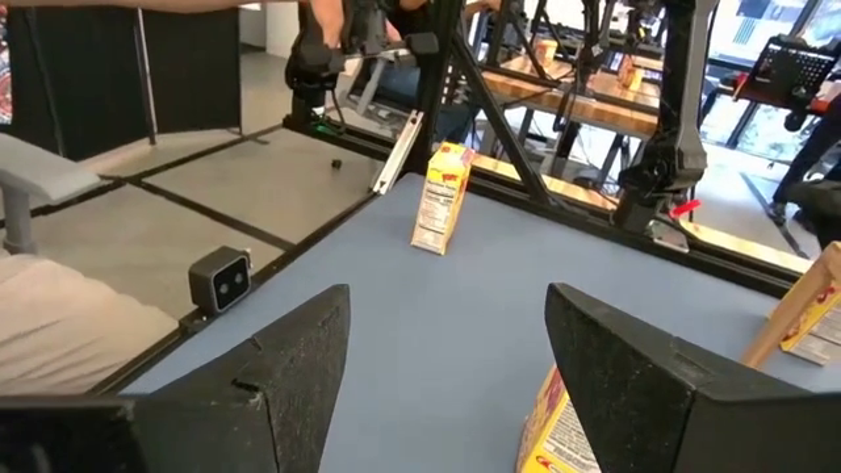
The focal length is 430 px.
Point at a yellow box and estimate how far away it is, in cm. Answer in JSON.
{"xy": [448, 172], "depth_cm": 48.7}
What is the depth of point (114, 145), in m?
2.402
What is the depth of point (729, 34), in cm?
354.0
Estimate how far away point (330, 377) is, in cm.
8.7
